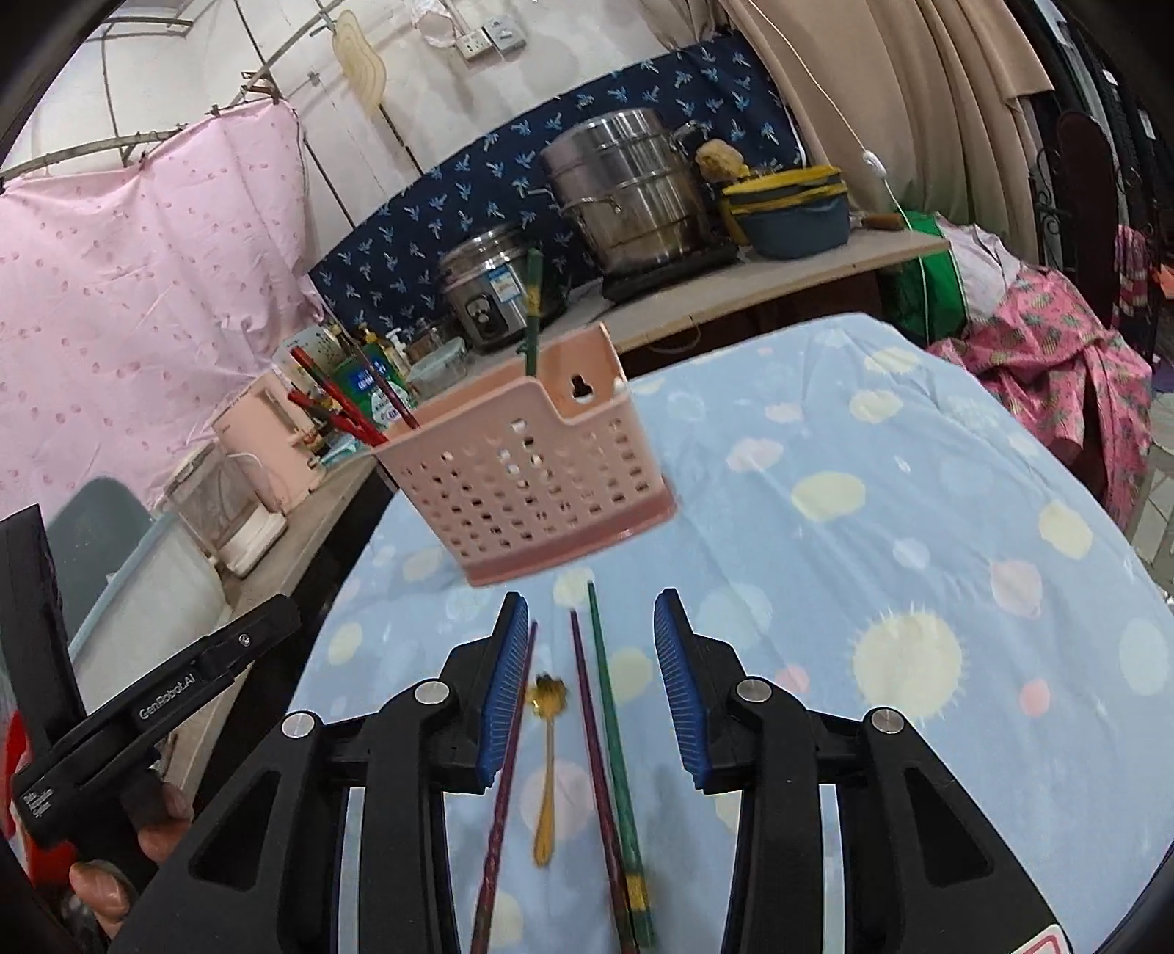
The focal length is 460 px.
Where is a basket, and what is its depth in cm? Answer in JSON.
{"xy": [527, 475], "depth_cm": 31.2}
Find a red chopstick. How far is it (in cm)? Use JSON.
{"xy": [499, 833], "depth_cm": 19.4}
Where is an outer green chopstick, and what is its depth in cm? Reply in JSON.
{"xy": [625, 820], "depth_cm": 17.7}
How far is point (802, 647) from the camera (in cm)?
21.2
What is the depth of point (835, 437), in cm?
32.4
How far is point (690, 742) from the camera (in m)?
0.074
